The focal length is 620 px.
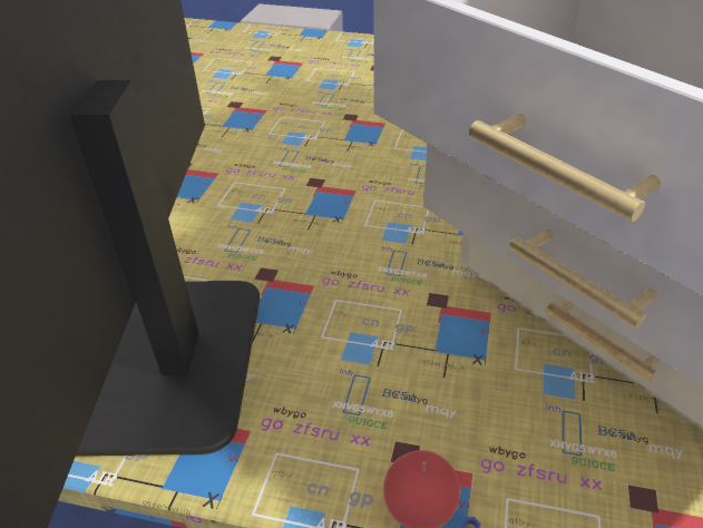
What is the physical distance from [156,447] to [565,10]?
532mm

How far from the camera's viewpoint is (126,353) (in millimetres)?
627

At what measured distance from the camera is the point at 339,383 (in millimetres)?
603

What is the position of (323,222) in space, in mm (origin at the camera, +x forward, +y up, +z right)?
(805, 53, -35)

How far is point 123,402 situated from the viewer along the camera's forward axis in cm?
58.1

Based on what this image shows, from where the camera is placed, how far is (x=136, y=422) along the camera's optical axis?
0.56 meters

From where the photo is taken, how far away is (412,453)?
0.48 metres

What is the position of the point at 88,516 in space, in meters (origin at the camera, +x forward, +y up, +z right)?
(1.422, -0.569, -0.591)

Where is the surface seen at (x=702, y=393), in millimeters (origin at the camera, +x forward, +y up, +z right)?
(520, -112, 301)

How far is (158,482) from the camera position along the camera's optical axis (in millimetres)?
528

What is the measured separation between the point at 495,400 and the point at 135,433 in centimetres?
32.7

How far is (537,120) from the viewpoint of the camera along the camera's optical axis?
366 millimetres

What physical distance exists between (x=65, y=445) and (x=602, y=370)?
0.48m

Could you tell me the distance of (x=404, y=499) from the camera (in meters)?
0.46

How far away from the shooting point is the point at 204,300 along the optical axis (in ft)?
2.24

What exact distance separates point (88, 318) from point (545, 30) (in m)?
0.45
